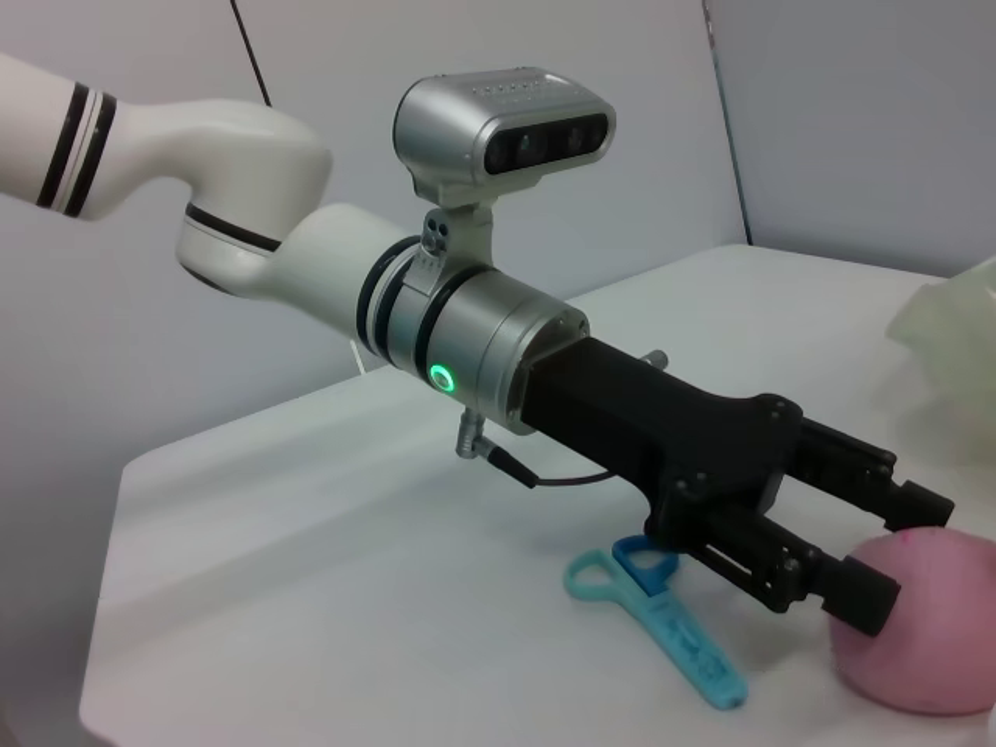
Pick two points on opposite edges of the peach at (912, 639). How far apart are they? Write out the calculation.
Real size ≈ 5.7 cm
Edges: (912, 529), (912, 713)
Apparent size = 713 - 529 = 184 px
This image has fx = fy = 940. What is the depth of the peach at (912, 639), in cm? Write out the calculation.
Distance from the camera = focal length * real size / apparent size = 940 * 5.7 / 184 = 29.1 cm
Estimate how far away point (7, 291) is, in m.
0.765
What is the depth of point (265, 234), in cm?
42.8
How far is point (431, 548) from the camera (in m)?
0.499
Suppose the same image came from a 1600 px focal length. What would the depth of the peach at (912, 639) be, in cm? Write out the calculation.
Distance from the camera = focal length * real size / apparent size = 1600 * 5.7 / 184 = 49.6 cm
